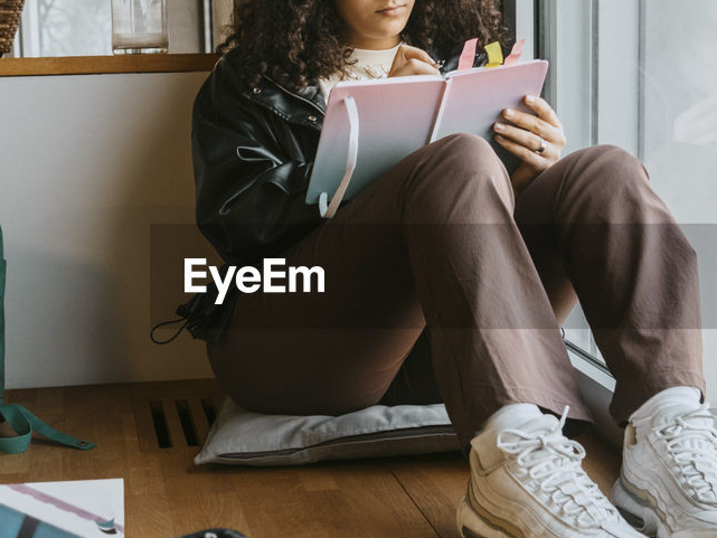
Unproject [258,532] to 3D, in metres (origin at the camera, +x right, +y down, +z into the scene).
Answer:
(-0.11, 0.29, 1.36)

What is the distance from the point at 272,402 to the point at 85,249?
1.80 feet

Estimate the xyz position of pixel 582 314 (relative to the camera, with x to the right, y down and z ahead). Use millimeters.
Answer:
(364, 75, 2002)

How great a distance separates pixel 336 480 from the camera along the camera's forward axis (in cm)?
156

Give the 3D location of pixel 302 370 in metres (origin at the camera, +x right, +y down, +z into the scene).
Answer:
(-0.07, 0.13, 1.57)

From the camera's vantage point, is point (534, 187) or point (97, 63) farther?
point (97, 63)

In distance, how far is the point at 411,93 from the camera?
140cm

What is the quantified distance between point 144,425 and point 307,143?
1.60 feet

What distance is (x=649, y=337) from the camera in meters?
1.31

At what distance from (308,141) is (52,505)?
0.65 meters

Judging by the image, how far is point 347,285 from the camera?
146 centimetres

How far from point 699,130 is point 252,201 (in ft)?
1.91

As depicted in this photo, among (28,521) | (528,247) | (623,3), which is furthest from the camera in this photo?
(623,3)

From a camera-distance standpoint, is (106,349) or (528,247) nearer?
(528,247)

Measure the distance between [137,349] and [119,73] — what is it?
46 cm

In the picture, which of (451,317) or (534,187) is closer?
(451,317)

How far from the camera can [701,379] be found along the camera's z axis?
130 cm

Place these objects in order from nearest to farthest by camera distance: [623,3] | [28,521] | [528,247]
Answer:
[28,521] < [528,247] < [623,3]

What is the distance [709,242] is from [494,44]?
38 centimetres

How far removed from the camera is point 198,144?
65.7 inches

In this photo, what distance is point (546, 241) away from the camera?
4.91 ft

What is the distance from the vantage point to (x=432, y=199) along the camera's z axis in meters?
1.30

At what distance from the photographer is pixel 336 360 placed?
5.05 feet
